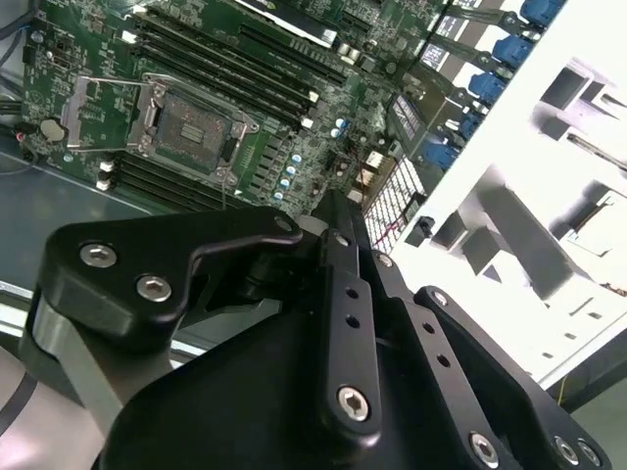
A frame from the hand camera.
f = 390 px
Q1. How far into the scene is the surface at (391,301), counting from the camera?
(A) 103 millimetres (B) 191 millimetres
A1. A

Q2. From the surface at (419,174), how far is the surface at (352,259)?
(A) 317 millimetres (B) 86 millimetres (C) 45 millimetres (D) 165 millimetres
A2. D

Q3. Okay, the surface at (66,274) versus the surface at (325,262): which one's closer to the camera?
(A) the surface at (66,274) (B) the surface at (325,262)
A3. A

Q4. Okay, the surface at (526,64) versus the surface at (419,174): which one's closer to the camera?
(A) the surface at (419,174) (B) the surface at (526,64)
A4. B

Q5. i need the depth for the surface at (38,189)
(A) 336 millimetres (B) 163 millimetres
A5. A

